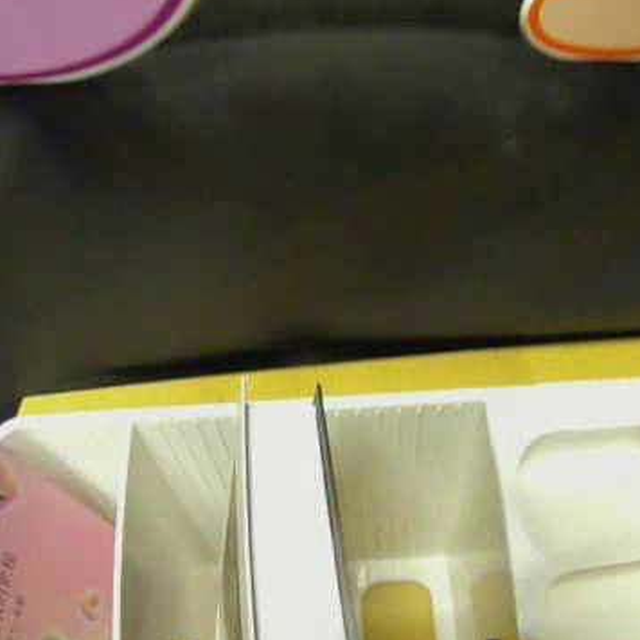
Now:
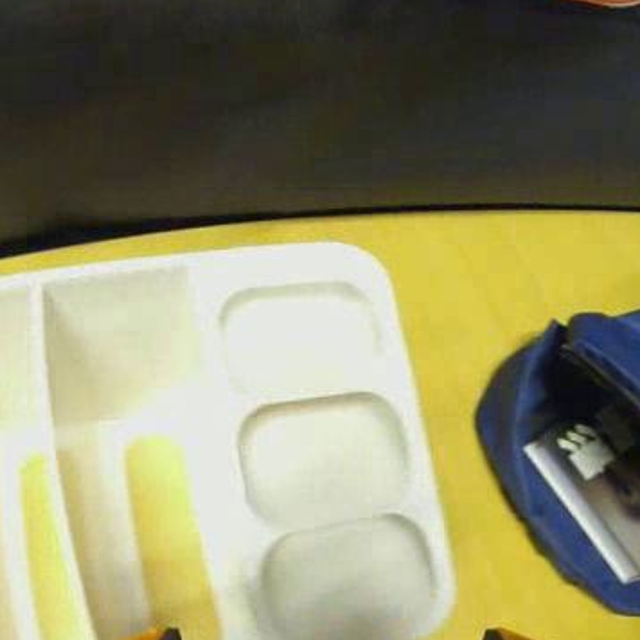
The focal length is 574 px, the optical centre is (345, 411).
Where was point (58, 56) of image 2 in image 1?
[303, 126]
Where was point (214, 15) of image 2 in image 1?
[478, 95]
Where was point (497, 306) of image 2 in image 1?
out of view
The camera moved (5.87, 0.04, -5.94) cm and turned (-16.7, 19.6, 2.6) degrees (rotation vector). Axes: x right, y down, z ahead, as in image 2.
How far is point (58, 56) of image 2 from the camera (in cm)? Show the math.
Same point in image 1: (303, 126)
Lens distortion: too large to triangulate
Depth ≈ 25.1 cm
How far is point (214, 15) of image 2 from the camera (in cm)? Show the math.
Same point in image 1: (478, 95)
Lens distortion: too large to triangulate
Depth ≈ 26.1 cm
